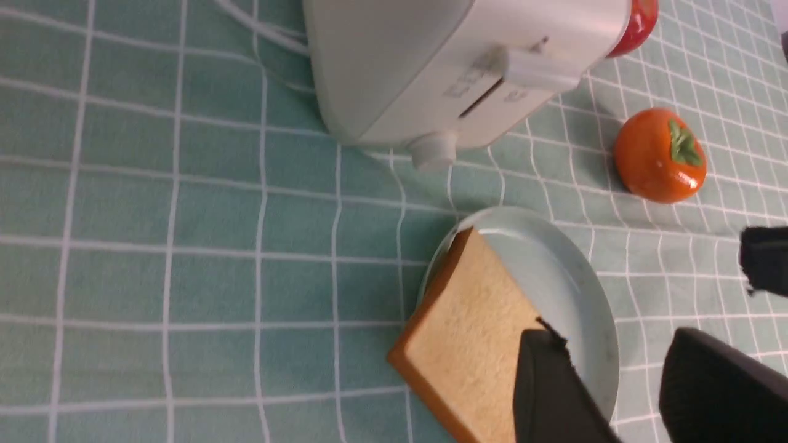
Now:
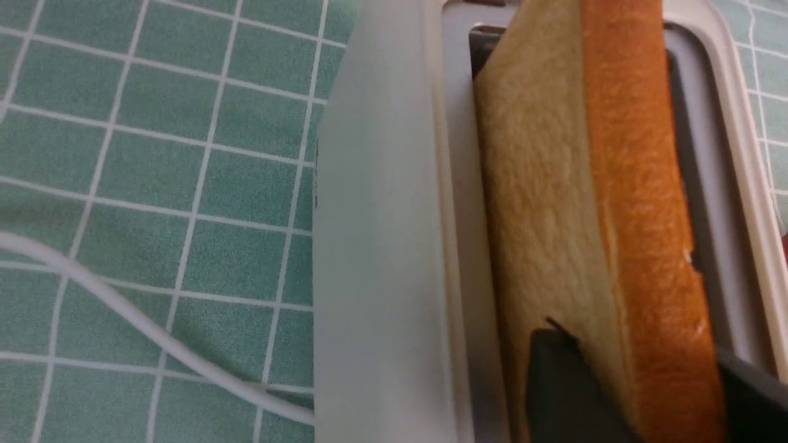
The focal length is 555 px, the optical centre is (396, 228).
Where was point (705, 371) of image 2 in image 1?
on the gripper
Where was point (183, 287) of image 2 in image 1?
out of view
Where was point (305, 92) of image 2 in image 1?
out of view
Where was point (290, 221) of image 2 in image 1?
out of view
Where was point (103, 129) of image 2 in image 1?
out of view
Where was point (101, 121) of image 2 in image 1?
out of view
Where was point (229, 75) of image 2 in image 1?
out of view
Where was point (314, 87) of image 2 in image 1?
out of view
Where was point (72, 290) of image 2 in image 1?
out of view
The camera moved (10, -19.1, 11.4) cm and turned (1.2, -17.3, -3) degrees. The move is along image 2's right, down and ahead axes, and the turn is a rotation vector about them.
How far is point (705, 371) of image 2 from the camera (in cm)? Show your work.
Match in image 1: it moves with the camera, so can't triangulate
Depth by eye ≈ 8.8 cm
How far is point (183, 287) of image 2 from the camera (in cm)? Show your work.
Match in image 1: out of view, so can't triangulate
Depth by eye ≈ 27.3 cm
